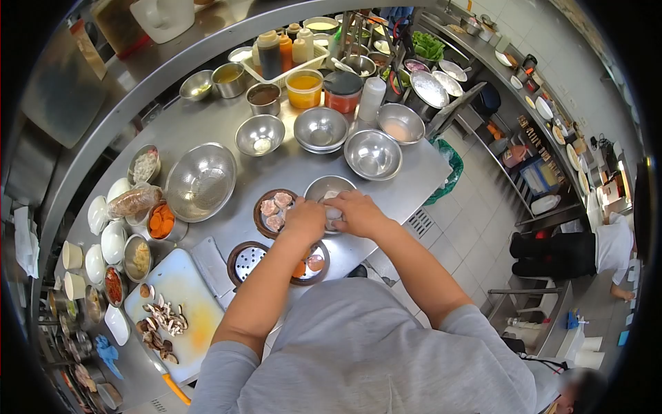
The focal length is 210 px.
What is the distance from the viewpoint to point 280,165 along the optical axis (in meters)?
0.69

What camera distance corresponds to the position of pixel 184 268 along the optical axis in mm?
507

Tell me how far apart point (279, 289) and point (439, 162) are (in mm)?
682

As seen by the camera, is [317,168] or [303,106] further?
[303,106]

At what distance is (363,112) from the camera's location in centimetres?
69.3

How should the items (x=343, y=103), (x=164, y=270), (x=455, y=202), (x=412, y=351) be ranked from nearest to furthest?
(x=412, y=351), (x=164, y=270), (x=343, y=103), (x=455, y=202)

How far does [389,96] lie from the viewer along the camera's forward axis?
2.432 ft

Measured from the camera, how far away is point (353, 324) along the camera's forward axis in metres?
0.30

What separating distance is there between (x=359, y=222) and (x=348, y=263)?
0.18 m

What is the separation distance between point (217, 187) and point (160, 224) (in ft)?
0.73

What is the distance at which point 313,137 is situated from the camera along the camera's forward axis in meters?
0.66

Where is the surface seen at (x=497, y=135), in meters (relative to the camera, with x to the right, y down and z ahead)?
(1.760, -0.762, 1.561)

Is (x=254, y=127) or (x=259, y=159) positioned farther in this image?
(x=259, y=159)

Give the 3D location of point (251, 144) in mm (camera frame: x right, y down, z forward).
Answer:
(-251, -215, 650)

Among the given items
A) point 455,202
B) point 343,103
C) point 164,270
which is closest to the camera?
point 164,270

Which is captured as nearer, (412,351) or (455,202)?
(412,351)

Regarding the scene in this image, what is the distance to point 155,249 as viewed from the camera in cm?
54.9

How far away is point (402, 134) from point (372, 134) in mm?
143

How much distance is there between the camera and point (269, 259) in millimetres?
354

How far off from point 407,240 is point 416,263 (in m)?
0.05

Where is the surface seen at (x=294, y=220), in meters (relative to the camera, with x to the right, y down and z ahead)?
(-0.063, 0.021, 0.417)

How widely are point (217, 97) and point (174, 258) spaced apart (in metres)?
0.65

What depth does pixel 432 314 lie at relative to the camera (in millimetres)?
332
